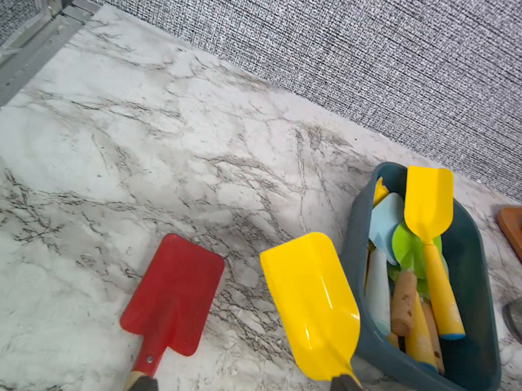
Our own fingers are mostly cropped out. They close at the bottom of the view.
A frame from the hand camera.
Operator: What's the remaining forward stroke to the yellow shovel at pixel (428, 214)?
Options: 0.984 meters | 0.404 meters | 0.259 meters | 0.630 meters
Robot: 0.259 meters
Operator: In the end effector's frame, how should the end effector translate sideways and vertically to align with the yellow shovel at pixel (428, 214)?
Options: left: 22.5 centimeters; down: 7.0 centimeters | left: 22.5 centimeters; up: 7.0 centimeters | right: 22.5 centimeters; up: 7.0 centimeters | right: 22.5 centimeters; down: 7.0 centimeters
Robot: right: 22.5 centimeters; down: 7.0 centimeters
